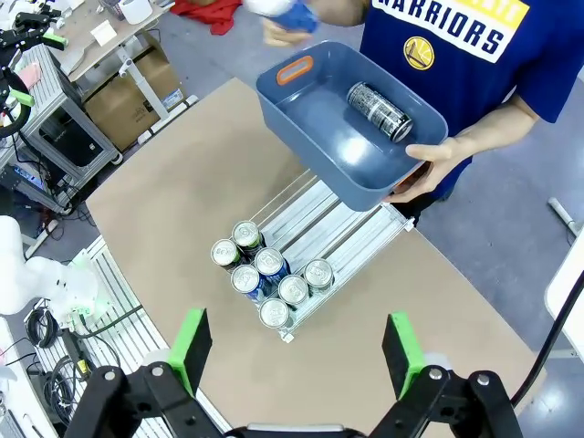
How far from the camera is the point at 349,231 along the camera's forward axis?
28.56 inches

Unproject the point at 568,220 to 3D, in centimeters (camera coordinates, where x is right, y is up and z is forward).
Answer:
(158.7, 3.8, 139.3)

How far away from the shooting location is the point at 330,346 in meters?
0.65

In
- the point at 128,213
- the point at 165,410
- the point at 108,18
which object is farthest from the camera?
the point at 108,18

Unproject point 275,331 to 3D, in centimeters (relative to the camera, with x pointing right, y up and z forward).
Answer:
(-3.5, -22.3, 67.6)

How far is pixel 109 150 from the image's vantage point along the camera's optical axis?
1775 mm

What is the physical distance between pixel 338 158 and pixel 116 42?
55.13 inches

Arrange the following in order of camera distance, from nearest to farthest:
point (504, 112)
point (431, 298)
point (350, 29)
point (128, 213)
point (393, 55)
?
point (504, 112), point (393, 55), point (431, 298), point (128, 213), point (350, 29)

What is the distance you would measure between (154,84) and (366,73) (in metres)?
1.66

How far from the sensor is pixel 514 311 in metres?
1.37

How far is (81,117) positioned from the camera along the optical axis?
1.48 meters

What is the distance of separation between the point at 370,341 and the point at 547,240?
151.4 centimetres

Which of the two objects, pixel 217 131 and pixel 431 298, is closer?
pixel 431 298

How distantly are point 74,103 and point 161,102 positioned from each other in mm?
616

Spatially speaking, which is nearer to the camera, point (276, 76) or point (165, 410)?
point (165, 410)

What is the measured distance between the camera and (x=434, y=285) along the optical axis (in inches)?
26.29

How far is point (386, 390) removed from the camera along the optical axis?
60.6 centimetres

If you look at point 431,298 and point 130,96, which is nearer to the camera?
point 431,298

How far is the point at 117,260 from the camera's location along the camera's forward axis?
0.77 m

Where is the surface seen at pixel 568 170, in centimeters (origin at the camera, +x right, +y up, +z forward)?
(177.4, 36.3, 153.2)

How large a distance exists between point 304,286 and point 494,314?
0.45 metres

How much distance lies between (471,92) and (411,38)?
0.14 meters

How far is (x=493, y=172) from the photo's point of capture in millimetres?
1614
